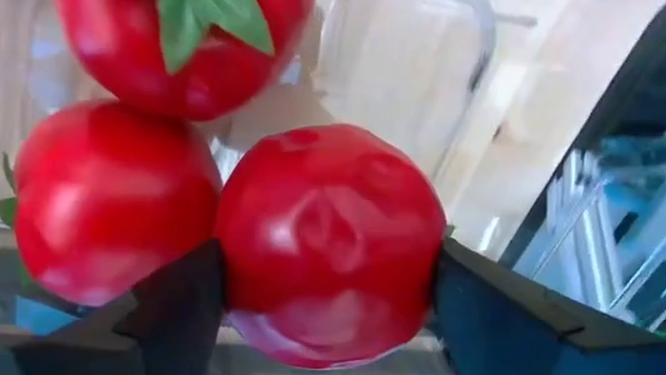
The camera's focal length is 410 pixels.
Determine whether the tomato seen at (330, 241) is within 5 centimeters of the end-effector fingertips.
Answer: Yes
